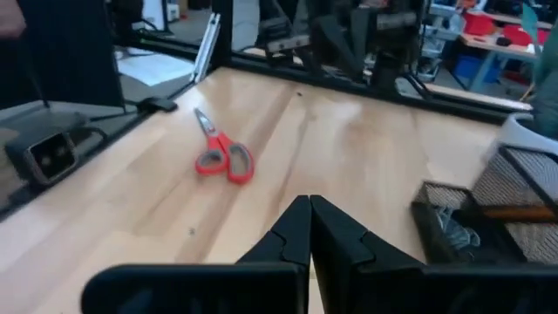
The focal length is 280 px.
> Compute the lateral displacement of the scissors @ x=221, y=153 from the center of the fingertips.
left: 85 mm
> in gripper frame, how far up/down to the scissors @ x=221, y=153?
down: 63 mm
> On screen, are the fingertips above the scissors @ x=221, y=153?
no
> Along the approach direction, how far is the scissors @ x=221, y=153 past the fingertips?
237 mm
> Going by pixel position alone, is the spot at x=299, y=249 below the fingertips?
yes
